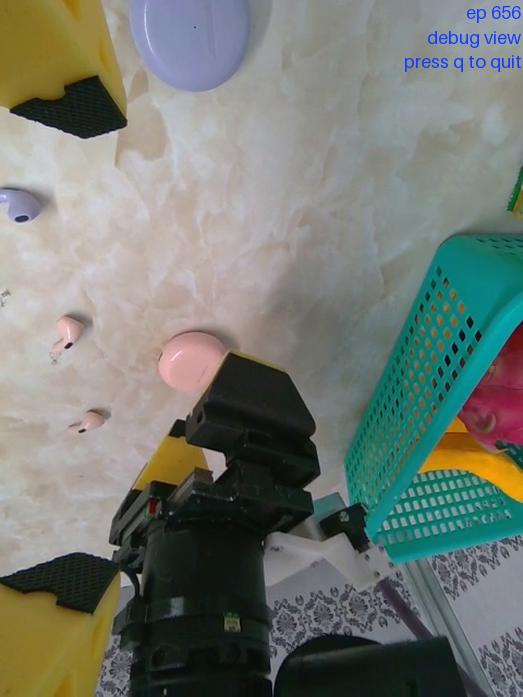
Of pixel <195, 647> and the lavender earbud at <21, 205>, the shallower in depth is pixel <195, 647>.
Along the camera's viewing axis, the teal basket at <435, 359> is 28.8cm out.
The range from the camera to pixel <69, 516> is 42.6cm.
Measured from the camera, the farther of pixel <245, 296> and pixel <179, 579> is pixel <245, 296>.
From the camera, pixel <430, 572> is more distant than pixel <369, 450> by 29.8cm.
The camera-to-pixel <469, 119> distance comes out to 24.5cm.
